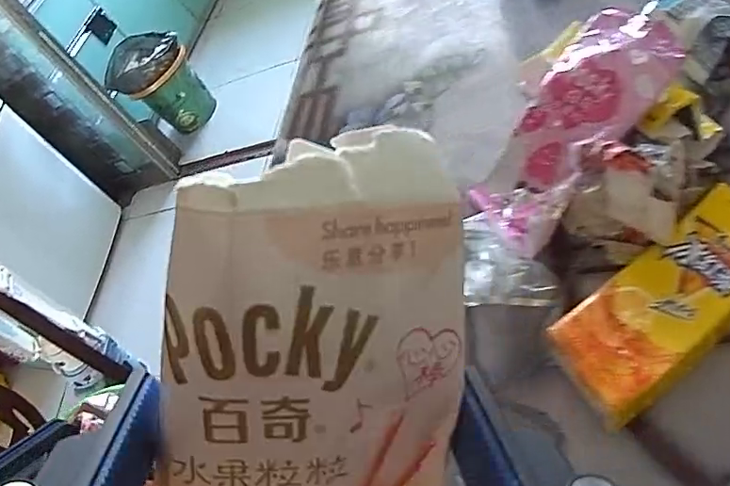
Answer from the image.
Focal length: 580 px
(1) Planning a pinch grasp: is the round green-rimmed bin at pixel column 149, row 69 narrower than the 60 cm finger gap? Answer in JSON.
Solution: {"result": true}
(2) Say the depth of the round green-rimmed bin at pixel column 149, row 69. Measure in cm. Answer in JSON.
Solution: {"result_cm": 191.6}
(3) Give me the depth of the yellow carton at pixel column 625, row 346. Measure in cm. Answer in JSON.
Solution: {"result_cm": 23.7}
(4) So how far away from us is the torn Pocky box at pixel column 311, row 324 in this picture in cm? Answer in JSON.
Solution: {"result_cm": 9.6}
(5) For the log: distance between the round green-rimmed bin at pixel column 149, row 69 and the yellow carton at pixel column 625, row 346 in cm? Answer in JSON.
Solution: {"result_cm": 192.0}
